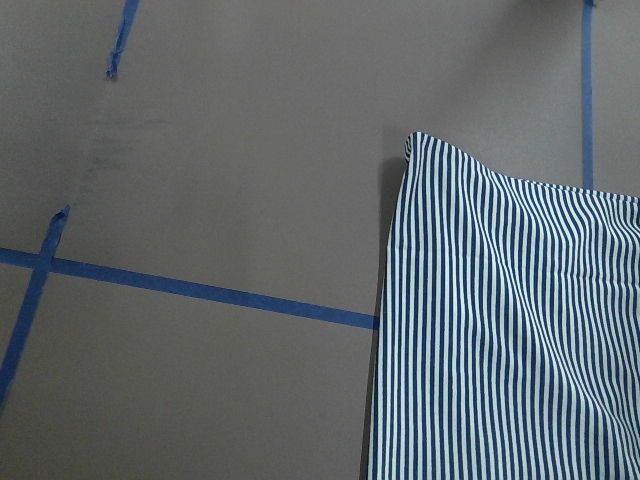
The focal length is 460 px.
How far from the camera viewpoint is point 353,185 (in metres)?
0.36

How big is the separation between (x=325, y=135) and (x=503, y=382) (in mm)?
228

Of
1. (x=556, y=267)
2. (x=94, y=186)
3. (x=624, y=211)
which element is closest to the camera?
(x=94, y=186)

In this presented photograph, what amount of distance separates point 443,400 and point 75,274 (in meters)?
0.27

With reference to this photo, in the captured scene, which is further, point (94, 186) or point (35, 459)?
point (94, 186)

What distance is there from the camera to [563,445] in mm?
326

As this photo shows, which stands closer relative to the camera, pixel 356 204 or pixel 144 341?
pixel 144 341

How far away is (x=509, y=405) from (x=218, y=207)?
25.3 centimetres

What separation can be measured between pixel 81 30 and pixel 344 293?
0.29 m

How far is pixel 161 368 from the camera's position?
0.31m

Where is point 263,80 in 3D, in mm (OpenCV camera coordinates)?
(-46, -130, 374)

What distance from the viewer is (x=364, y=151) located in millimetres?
371

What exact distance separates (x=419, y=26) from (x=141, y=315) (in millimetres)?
332

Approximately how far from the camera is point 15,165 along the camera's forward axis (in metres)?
0.33

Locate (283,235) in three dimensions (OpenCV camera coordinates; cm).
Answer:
(-2.7, -0.5, 34.3)

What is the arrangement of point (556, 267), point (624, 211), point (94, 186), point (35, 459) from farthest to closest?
point (624, 211) → point (556, 267) → point (94, 186) → point (35, 459)

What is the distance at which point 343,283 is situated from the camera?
340mm

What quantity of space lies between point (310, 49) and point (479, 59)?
0.15m

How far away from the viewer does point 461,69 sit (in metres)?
0.40

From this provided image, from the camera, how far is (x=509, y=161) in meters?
0.39

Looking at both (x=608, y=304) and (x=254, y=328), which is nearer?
(x=254, y=328)

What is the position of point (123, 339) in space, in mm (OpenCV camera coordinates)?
(-131, 65, 309)

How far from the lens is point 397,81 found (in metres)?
0.39
